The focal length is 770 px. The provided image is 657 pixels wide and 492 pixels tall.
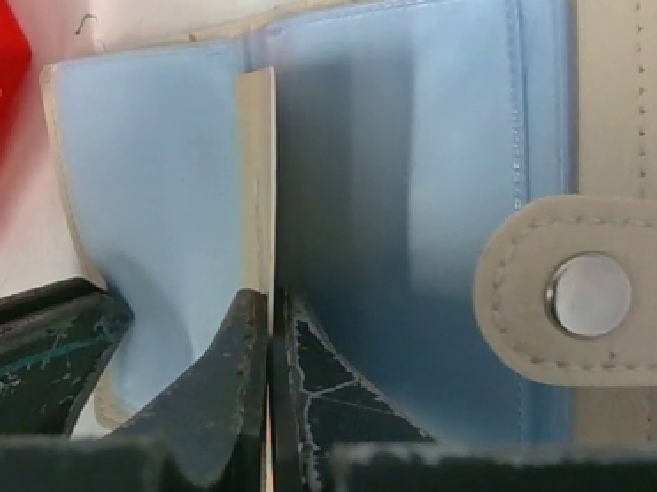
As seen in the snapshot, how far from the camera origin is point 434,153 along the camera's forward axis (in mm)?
133

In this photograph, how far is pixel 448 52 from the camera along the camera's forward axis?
12.8 centimetres

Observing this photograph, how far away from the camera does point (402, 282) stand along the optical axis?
14.0 centimetres

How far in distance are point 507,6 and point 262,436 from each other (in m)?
0.077

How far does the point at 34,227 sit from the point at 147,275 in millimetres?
67

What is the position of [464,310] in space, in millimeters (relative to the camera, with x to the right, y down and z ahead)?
(23, 11, 132)

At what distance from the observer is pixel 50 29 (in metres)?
0.214

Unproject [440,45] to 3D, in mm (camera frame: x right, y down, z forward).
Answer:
(19, -34, 129)

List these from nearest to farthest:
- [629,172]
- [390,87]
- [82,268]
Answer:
[629,172], [390,87], [82,268]

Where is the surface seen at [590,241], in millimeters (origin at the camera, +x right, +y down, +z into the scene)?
(33, -1, 100)

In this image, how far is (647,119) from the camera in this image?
4.42 inches

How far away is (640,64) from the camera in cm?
11.2

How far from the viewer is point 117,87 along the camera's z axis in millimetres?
179

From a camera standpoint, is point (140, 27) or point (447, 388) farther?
point (140, 27)

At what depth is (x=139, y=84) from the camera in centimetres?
17.5

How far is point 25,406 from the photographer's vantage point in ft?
0.595

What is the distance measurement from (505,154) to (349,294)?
1.67 inches

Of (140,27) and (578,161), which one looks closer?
(578,161)

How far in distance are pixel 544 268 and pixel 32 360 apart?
128mm

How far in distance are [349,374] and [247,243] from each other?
0.066 m

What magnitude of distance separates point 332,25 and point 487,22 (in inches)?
1.29

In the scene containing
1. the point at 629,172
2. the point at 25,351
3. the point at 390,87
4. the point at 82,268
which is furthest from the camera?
the point at 82,268

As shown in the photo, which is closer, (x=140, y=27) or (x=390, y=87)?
(x=390, y=87)
